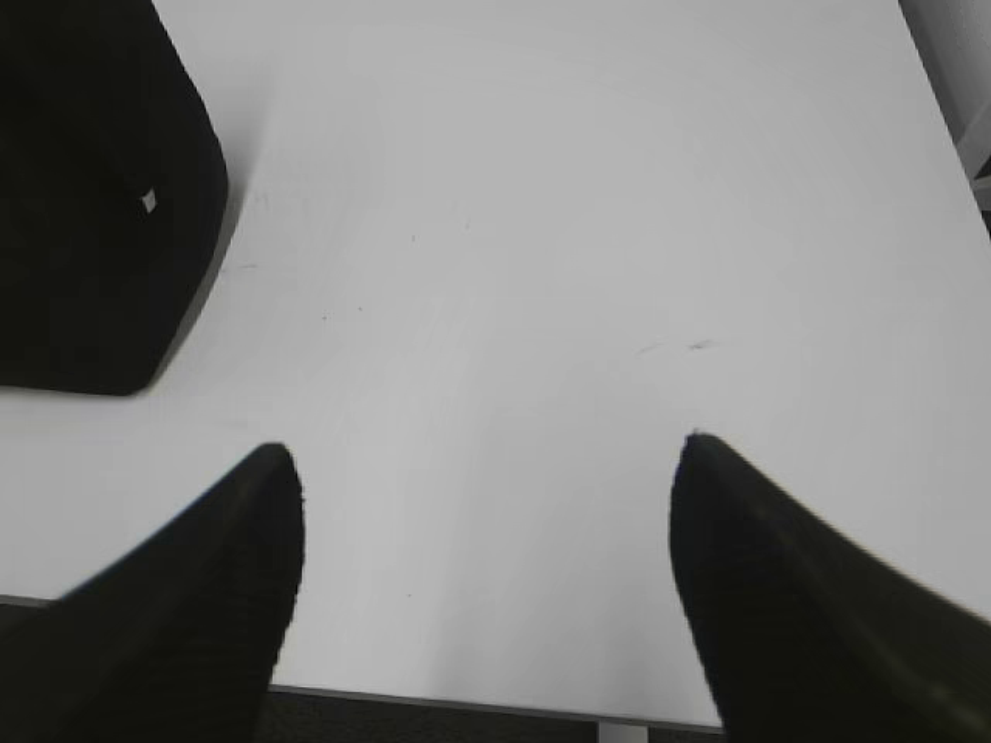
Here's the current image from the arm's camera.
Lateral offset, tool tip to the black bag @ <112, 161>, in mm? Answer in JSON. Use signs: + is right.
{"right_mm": -168}

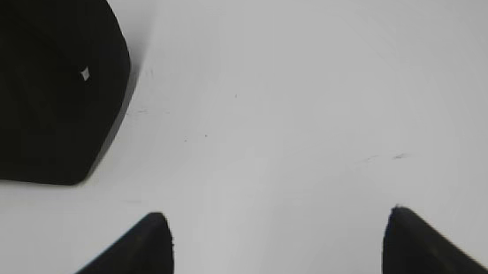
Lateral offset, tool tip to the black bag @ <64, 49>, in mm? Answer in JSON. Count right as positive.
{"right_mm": -168}

